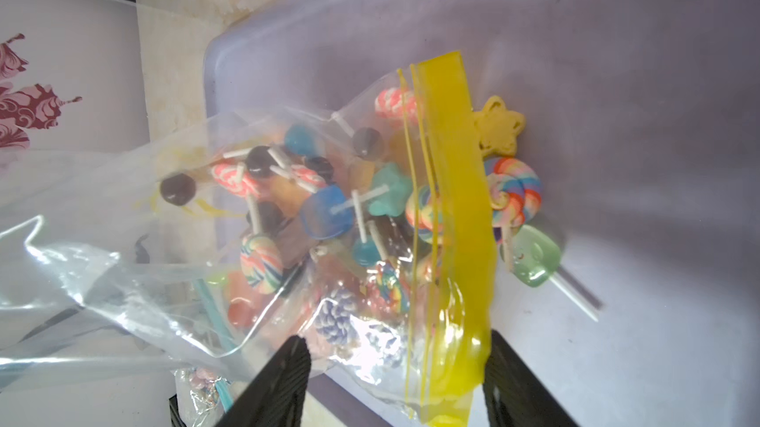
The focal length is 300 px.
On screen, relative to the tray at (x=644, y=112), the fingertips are lower.
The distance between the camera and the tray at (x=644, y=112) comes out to 0.10 metres.
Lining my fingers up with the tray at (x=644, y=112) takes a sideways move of 0.08 metres to the right.
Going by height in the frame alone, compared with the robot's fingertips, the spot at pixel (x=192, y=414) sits lower.
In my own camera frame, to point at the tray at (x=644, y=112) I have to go up.
